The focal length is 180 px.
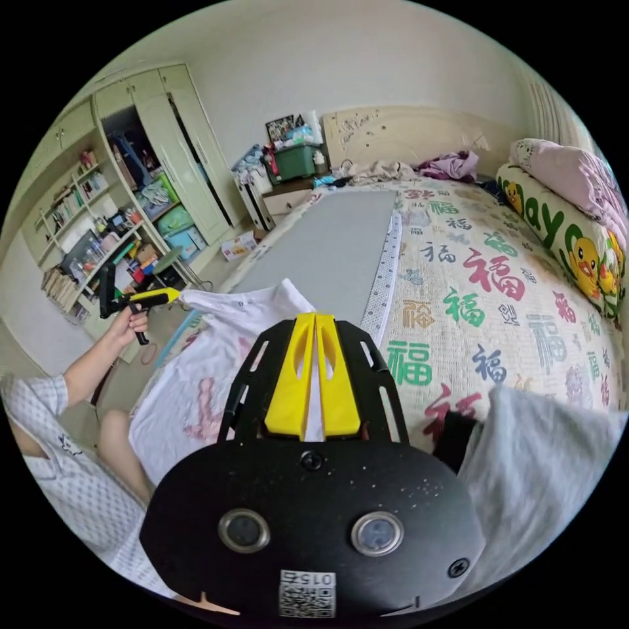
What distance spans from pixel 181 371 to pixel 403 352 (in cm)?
56.6

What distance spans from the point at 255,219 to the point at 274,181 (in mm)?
463

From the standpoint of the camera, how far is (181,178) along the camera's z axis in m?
1.33

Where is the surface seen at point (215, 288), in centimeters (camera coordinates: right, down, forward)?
(-95.5, -29.0, 159.5)

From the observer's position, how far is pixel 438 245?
50.1cm

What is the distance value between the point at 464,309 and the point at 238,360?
54.3 centimetres

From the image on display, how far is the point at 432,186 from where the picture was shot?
85.7 centimetres

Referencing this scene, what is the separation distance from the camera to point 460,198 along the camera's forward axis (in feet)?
2.30

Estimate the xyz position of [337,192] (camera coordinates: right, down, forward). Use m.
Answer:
(0.149, -0.826, 1.030)

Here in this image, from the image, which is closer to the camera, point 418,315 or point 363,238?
point 418,315

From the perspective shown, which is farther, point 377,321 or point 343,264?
point 343,264

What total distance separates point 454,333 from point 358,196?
944mm

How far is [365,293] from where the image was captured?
0.44 meters

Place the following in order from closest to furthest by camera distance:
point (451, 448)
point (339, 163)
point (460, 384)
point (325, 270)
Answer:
1. point (451, 448)
2. point (460, 384)
3. point (325, 270)
4. point (339, 163)

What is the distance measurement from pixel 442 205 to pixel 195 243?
8.038ft

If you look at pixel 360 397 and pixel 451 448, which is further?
pixel 451 448

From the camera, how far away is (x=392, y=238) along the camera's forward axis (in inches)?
22.36

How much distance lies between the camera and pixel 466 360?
27.8 cm

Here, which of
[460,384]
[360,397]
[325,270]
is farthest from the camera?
[325,270]

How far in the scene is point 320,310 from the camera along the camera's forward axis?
431mm

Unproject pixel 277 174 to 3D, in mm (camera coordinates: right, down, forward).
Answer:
(-358, -1379, 1420)

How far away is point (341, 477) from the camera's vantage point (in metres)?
0.04

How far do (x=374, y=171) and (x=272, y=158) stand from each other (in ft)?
3.11
